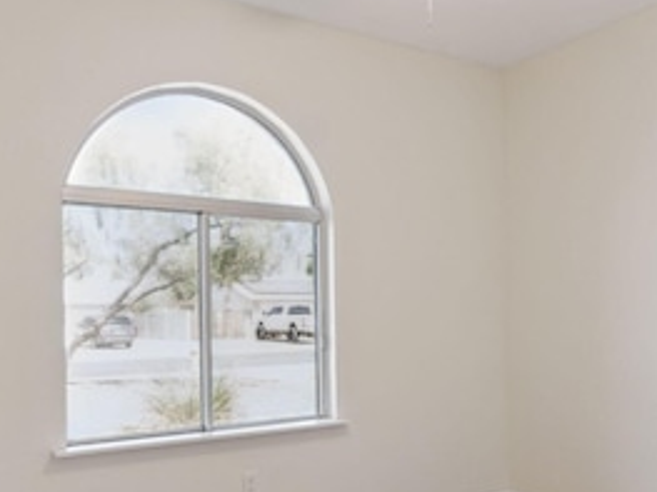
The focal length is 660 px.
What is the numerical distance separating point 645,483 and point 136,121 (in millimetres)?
3029

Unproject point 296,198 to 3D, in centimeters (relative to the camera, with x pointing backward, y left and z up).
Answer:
(-349, 16, 23)

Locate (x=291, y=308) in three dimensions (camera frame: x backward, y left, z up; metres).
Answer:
(-3.42, 0.19, -0.34)

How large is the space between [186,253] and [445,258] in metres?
1.51

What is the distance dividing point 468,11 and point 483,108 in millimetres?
823

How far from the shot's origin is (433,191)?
12.5ft

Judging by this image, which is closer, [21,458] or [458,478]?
[21,458]

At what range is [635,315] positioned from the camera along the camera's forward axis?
3.27 metres

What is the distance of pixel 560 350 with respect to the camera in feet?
11.9

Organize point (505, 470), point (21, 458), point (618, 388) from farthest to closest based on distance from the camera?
point (505, 470), point (618, 388), point (21, 458)

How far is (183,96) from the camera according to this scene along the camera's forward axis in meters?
3.24

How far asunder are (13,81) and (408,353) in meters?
2.27

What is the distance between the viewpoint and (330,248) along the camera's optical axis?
135 inches

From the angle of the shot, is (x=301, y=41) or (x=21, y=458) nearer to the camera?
(x=21, y=458)

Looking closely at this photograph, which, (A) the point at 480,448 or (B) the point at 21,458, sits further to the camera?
(A) the point at 480,448

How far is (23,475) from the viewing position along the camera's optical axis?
8.49 feet

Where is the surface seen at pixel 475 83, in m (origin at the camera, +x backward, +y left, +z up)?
(-4.06, -0.91, 0.96)

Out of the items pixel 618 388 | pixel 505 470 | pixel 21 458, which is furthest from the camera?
pixel 505 470

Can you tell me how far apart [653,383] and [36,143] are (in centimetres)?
303

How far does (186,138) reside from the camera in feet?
10.6

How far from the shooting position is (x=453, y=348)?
3.78 m

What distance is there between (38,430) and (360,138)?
2105mm

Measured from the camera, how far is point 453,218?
387cm
